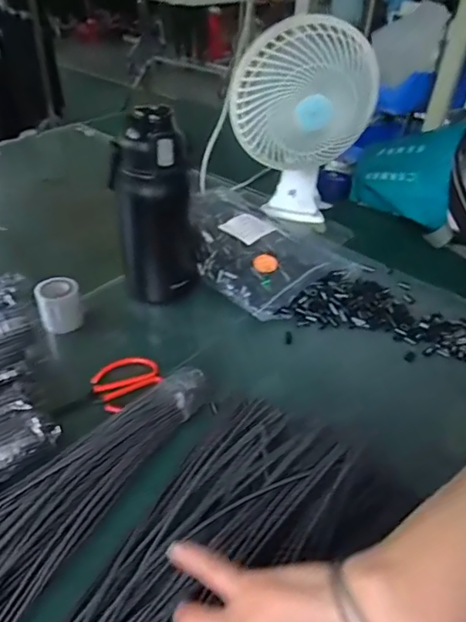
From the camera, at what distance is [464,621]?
24.1 cm

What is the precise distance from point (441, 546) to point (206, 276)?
1.518 ft

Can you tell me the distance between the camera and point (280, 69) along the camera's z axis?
2.085ft

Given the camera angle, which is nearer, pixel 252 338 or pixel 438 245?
pixel 252 338

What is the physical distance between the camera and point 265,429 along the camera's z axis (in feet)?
1.492

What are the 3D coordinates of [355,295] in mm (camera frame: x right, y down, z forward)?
(168, -21, 651)

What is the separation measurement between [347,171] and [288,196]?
7.83 inches

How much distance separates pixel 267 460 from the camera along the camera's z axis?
430 mm

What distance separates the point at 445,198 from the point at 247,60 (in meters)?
0.355

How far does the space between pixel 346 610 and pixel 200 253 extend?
0.493 metres

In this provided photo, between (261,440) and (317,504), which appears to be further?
(261,440)

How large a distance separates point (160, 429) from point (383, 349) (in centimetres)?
29.7

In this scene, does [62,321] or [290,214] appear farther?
[290,214]

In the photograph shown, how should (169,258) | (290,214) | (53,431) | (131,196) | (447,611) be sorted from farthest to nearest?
(290,214), (169,258), (131,196), (53,431), (447,611)

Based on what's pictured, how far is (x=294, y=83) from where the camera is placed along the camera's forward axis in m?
0.647

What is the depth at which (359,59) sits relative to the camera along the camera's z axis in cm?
63.4

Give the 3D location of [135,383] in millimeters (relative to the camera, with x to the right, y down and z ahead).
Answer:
(-106, 79, 519)

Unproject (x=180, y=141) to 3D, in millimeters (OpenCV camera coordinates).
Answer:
(-59, -193, 539)

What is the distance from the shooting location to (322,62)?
62.9cm

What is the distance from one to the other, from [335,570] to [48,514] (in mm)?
221

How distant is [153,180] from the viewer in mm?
541

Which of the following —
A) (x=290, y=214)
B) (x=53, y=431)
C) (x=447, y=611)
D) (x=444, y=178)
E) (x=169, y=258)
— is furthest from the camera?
(x=290, y=214)

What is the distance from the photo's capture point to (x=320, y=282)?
680 mm
